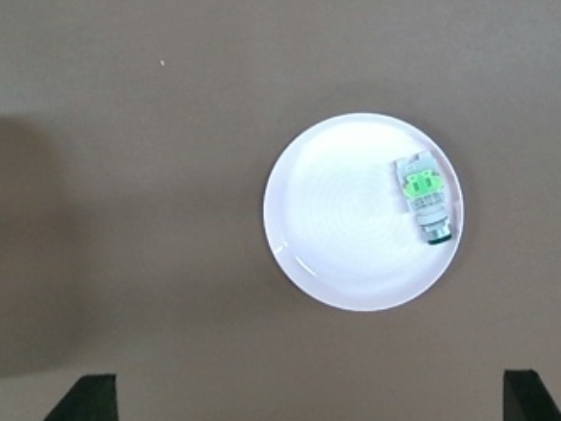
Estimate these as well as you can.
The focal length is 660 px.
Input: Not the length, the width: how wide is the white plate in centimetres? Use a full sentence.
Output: The white plate has a width of 18.3 centimetres.
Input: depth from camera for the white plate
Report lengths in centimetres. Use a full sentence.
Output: The distance from the camera to the white plate comes out to 61.7 centimetres.
